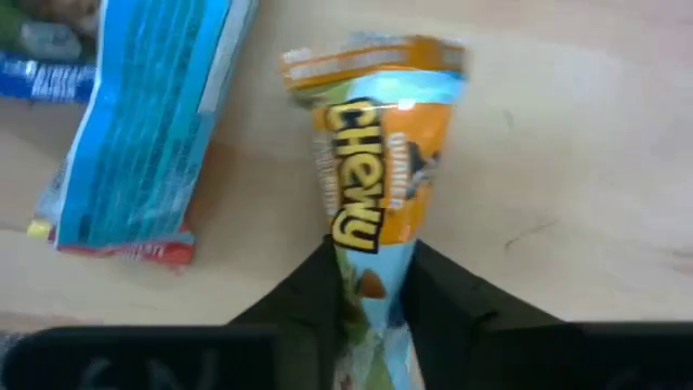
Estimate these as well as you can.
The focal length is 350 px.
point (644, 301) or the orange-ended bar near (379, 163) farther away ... point (644, 301)
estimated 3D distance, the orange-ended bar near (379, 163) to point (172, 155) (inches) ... 2.1
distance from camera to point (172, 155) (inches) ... 3.5
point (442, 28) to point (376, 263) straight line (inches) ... 2.5
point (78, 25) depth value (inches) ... 3.2
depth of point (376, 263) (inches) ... 3.1
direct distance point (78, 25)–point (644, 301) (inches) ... 6.9
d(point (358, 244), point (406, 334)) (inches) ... 1.2
